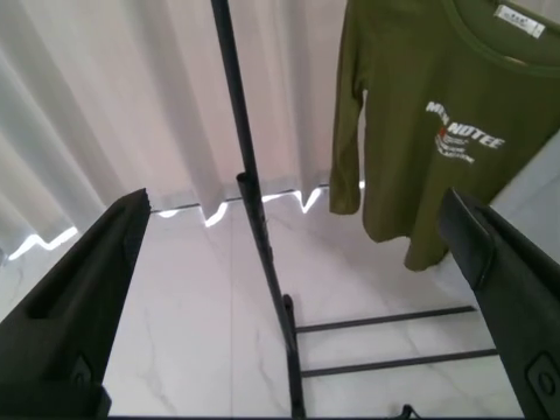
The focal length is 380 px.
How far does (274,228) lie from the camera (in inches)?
61.01

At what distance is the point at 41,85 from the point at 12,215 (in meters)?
0.642

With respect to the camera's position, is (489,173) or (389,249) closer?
(489,173)

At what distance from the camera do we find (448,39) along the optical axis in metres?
0.531

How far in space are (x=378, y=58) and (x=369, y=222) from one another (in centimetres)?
37.8

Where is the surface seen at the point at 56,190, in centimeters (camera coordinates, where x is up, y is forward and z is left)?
(7.5, 142.5, 87.4)

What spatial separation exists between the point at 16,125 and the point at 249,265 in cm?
95.1

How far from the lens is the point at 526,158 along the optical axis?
553 millimetres

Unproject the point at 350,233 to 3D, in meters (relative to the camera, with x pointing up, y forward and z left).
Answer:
(-0.095, 1.484, -0.274)

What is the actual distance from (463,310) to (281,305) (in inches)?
25.46

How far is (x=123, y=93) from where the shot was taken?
1.246 meters

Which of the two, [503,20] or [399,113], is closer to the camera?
[503,20]

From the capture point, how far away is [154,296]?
1.396 metres

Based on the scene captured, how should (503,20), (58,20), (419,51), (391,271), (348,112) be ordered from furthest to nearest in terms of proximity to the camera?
(391,271) → (58,20) → (348,112) → (419,51) → (503,20)

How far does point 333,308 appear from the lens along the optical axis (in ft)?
4.208

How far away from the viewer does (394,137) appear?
683 mm

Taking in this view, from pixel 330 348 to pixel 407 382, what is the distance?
0.238 m

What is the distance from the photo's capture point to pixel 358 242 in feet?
4.764

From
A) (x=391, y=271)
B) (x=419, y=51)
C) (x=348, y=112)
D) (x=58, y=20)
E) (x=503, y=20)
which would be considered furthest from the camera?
(x=391, y=271)

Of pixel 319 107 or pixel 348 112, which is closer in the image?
pixel 348 112

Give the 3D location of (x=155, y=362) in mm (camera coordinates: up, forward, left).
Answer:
(-505, 1219, 411)

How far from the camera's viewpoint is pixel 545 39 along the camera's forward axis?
0.443 meters

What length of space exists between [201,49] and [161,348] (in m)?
0.996
